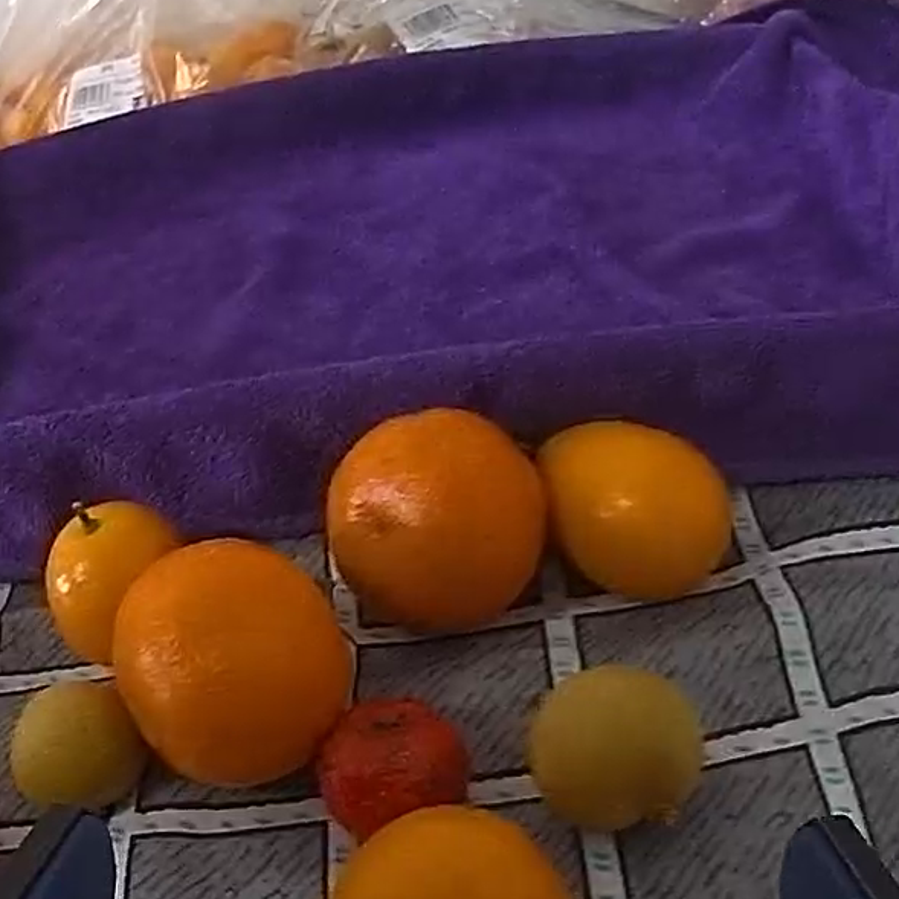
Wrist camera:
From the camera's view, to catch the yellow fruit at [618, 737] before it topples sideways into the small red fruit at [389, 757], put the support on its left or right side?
Left
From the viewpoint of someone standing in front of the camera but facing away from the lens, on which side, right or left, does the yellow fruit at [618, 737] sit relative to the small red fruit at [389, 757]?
Right
